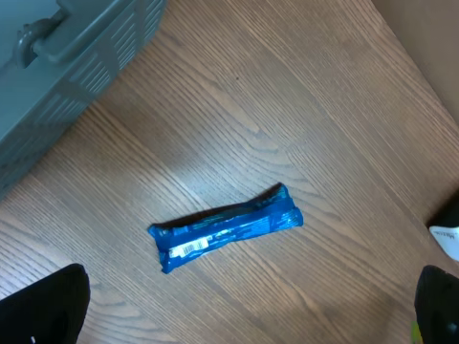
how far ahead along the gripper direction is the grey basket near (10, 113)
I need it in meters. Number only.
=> 0.088
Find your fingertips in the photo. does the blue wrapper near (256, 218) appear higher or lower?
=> Higher
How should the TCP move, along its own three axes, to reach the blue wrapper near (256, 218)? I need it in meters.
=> 0.011 to the right / 0.156 down / 0.262 forward
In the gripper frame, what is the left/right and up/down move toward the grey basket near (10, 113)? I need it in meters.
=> 0.125 to the left / 0.029 up
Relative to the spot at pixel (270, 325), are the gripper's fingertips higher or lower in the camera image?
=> Higher
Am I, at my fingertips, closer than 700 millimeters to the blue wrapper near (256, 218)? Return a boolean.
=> True
